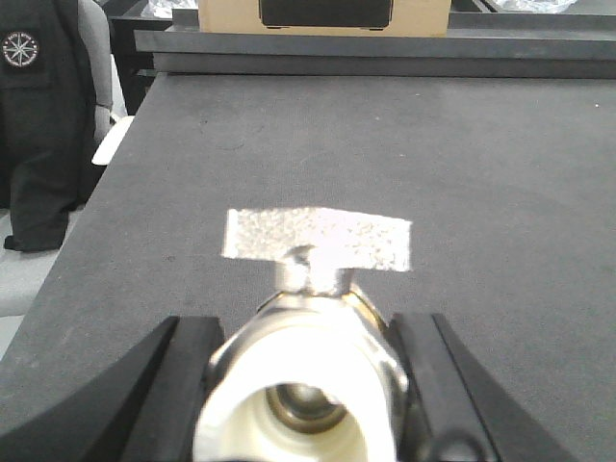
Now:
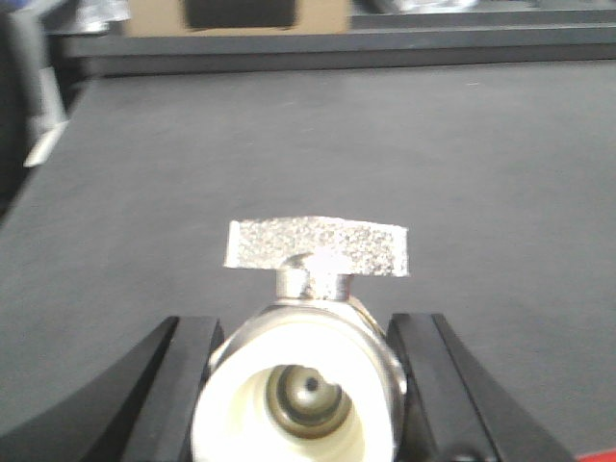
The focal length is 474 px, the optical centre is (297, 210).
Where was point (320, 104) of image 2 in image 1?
[413, 120]
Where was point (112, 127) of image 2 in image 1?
[181, 134]
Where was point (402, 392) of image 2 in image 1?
moved
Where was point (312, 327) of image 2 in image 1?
moved
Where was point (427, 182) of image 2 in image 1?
[554, 234]
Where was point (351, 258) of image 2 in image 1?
moved
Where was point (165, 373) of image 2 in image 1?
on the gripper
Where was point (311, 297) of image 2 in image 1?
moved
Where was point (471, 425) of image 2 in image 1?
on the gripper
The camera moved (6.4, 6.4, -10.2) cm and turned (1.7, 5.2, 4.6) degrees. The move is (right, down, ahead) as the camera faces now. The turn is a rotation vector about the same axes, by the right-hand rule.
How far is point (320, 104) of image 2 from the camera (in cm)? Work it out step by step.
In image 1: (413, 120)
Lens distortion: small
With the camera's turn undone = (413, 120) rotated by (-1.7, -5.2, -4.6) degrees = (361, 129)
Parallax in x = 361 − 320 = 41 px
Pixels from centre = 361 − 297 = 64 px
Depth = (focal length × move right − pixels from centre × move ahead) ÷ parallax = (474 × 6.4 − 64 × (-10.2)) ÷ 41 = (3033.6 − (-652.8)) ÷ 41 = 3686.4 ÷ 41 = 89.9 cm
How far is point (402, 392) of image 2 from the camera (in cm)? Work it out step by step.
In image 1: it moved, so can't triangulate
Depth ≈ 9.5 cm
